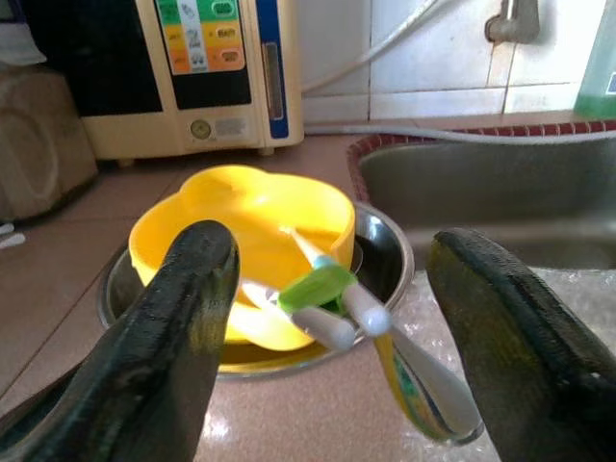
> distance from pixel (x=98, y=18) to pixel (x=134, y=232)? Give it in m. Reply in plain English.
It comes to 0.252m.
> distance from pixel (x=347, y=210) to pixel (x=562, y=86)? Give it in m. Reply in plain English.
It comes to 0.517m.
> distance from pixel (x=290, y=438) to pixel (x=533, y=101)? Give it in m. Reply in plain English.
It comes to 0.580m.
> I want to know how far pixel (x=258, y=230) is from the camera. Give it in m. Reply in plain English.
Roughly 0.251m from the viewpoint.
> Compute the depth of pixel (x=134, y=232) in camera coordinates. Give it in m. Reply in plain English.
Roughly 0.188m from the viewpoint.
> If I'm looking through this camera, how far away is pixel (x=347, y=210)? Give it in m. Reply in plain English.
The camera is 0.198m from pixel (x=347, y=210).
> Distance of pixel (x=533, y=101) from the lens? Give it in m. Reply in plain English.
It's about 0.548m away.
